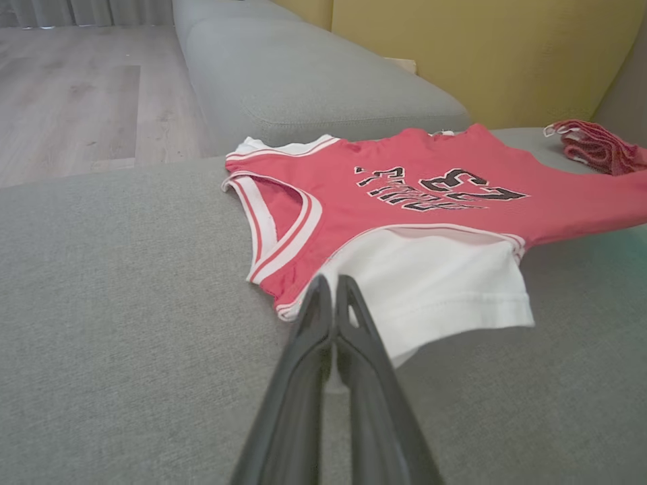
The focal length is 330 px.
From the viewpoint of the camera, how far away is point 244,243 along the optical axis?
0.931ft

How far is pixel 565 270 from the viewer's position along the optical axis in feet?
0.959

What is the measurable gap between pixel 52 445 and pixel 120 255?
143 millimetres

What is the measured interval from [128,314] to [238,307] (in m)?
0.074

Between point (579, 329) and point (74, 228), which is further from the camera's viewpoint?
point (74, 228)

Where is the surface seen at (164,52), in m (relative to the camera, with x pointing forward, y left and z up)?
(2.264, 1.073, 1.290)

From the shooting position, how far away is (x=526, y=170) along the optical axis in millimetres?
413

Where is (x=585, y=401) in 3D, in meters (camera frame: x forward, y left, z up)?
(0.209, -0.178, -0.108)

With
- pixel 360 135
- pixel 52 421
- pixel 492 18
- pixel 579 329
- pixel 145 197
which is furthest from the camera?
pixel 492 18

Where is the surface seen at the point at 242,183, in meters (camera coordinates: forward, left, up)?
(0.339, 0.082, 0.060)

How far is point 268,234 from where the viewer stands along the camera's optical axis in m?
0.287

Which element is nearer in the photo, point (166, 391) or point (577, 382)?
point (166, 391)

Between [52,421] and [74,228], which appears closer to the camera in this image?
[52,421]

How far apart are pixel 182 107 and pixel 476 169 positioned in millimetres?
1485

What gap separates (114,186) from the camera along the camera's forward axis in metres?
0.356

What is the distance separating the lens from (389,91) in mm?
752

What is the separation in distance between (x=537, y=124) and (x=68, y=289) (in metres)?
0.932

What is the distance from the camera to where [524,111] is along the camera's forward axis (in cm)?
75.6

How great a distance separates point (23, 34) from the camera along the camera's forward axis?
2.451m

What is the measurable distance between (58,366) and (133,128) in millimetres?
1371

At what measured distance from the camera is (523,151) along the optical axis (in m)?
0.466

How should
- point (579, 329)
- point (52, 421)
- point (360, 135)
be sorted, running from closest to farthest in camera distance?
point (52, 421), point (579, 329), point (360, 135)

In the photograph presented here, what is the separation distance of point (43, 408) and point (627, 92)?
3.868 feet
